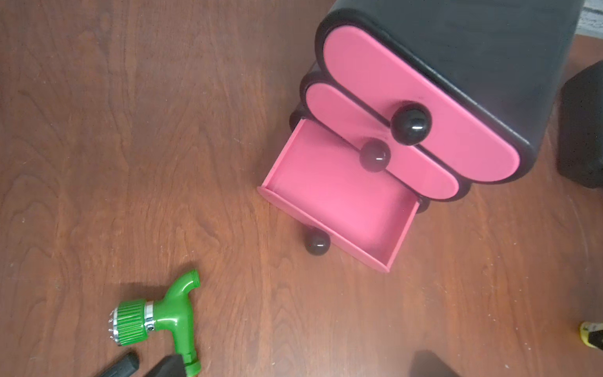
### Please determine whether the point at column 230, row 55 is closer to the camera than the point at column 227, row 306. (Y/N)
N

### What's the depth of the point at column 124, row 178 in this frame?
30.1 cm

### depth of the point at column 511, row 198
40.5 cm

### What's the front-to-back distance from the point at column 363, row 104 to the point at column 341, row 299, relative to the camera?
7.4 cm

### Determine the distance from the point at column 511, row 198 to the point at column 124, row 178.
53.4 cm

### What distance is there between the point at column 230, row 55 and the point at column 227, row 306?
30.4 cm

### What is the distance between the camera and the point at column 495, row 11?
22.0 cm

